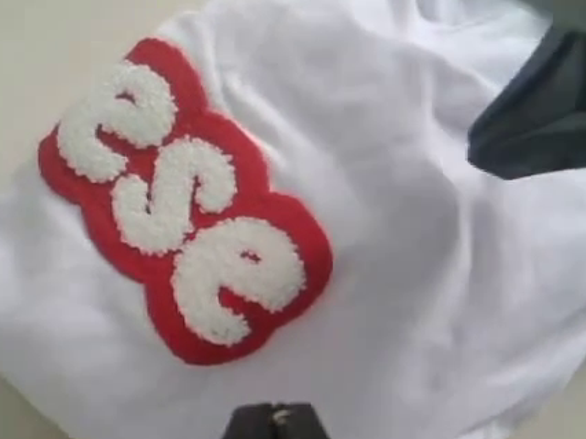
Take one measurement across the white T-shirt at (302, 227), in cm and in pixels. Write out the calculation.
Physical size ≈ 19.0 cm
Opposite edges: (128, 61), (513, 427)
Apparent size = √((513 − 128)² + (427 − 61)²) = 531 px
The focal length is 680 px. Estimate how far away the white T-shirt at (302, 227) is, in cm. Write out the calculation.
Distance from the camera = focal length × physical size / apparent size = 680 × 19.0 / 531 = 24.3 cm
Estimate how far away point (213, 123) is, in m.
0.234
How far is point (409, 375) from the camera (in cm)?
22.9
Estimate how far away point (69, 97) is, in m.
0.294
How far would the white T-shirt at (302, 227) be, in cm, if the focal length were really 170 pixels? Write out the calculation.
Distance from the camera = focal length × physical size / apparent size = 170 × 19.0 / 531 = 6.1 cm
